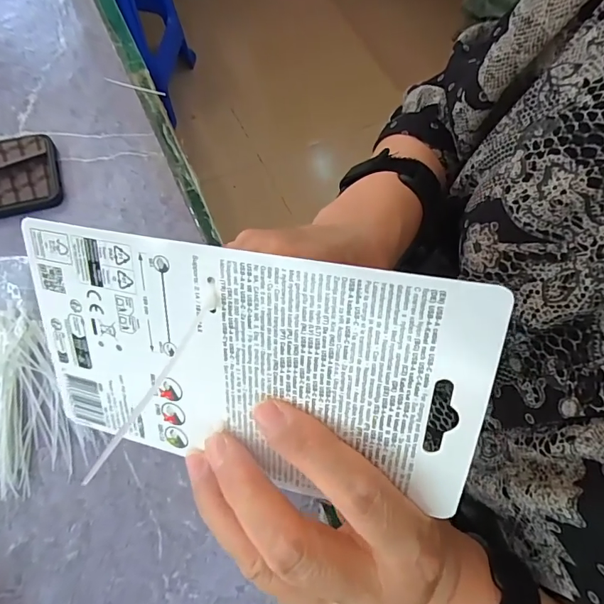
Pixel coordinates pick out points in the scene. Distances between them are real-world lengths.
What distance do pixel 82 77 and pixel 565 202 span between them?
48.8cm

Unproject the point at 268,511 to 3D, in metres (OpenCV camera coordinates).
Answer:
(-0.012, 0.073, 0.154)

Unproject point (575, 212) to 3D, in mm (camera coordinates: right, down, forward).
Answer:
(117, -39, 189)

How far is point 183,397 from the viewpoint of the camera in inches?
7.17

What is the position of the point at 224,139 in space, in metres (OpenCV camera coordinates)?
(-0.242, -0.505, 1.373)

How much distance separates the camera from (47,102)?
0.455m

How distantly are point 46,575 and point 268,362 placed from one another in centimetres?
26.9

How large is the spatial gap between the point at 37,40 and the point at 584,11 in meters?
0.538

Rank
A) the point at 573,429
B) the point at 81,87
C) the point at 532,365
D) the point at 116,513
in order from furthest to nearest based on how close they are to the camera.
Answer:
1. the point at 81,87
2. the point at 116,513
3. the point at 532,365
4. the point at 573,429

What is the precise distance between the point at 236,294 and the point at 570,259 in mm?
147

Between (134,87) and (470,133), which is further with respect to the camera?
(134,87)

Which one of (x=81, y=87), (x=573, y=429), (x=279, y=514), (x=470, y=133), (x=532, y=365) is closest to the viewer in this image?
(x=279, y=514)

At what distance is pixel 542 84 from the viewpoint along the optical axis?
0.718ft

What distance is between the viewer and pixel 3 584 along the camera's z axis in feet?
0.970

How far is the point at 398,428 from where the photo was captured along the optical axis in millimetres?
155

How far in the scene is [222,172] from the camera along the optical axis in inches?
52.24

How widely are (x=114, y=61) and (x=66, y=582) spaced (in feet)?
1.610

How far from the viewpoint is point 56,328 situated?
190mm

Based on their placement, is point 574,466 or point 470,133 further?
point 470,133

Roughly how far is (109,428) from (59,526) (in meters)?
0.165

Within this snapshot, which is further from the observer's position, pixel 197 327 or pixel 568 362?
pixel 568 362

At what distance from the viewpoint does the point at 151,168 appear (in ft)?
1.410

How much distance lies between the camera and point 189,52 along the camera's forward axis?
152.2 cm
